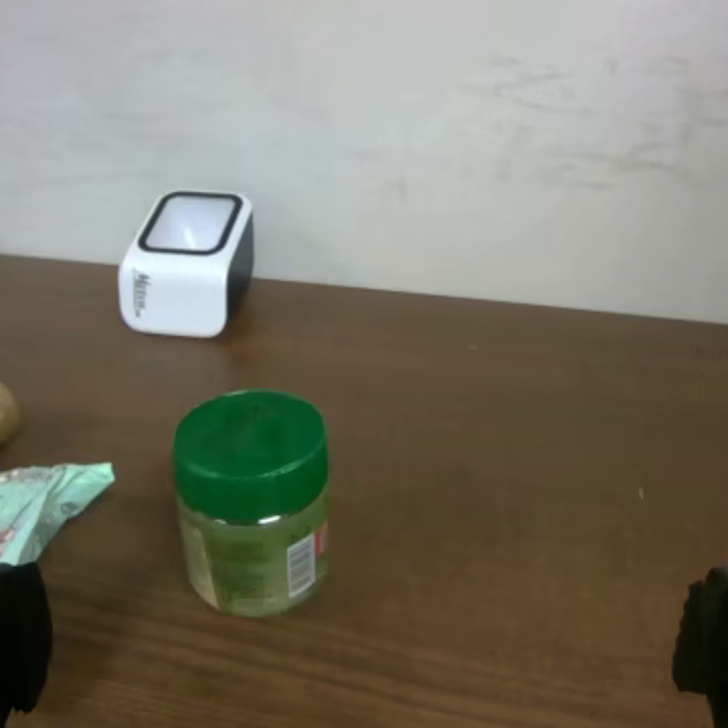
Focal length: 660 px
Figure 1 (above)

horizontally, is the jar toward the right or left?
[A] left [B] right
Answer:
A
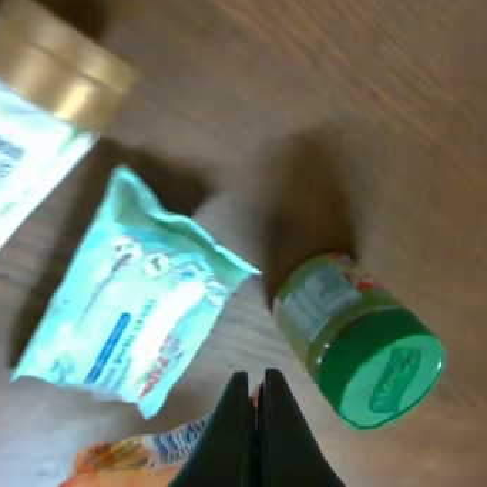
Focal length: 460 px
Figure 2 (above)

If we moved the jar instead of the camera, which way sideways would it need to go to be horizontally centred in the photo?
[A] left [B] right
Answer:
A
